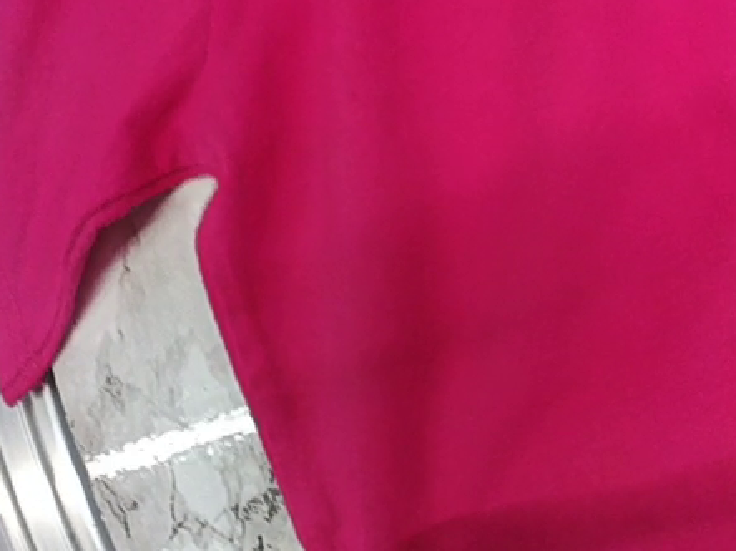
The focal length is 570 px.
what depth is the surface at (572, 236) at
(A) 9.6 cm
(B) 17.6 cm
A
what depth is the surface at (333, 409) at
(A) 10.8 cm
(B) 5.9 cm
A
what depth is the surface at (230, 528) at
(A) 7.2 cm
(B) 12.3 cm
B
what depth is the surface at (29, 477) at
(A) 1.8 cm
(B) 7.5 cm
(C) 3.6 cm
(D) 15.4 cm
D
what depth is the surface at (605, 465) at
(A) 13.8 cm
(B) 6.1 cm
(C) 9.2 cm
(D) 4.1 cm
C
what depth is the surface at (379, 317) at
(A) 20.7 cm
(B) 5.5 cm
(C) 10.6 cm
C
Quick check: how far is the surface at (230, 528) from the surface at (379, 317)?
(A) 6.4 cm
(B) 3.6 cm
A
